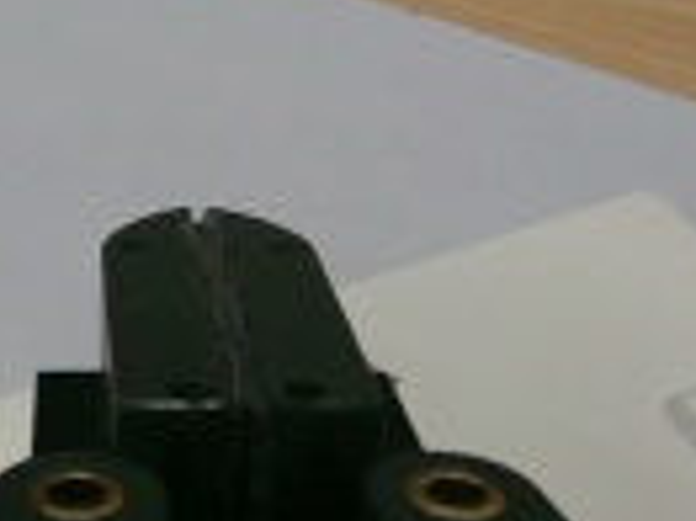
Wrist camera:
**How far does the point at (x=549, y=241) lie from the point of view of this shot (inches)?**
In this image, the depth of the point at (x=549, y=241) is roughly 8.6 in.

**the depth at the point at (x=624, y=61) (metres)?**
In camera coordinates, the point at (x=624, y=61) has a depth of 0.336 m.

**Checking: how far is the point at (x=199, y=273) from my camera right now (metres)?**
Along the camera's viewing axis, the point at (x=199, y=273) is 0.094 m out.

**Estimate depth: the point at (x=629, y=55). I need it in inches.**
From where the picture was taken, the point at (x=629, y=55) is about 13.3 in away.

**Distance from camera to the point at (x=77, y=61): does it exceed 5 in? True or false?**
true

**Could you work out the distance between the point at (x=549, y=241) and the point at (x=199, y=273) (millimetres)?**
The point at (x=549, y=241) and the point at (x=199, y=273) are 132 mm apart.

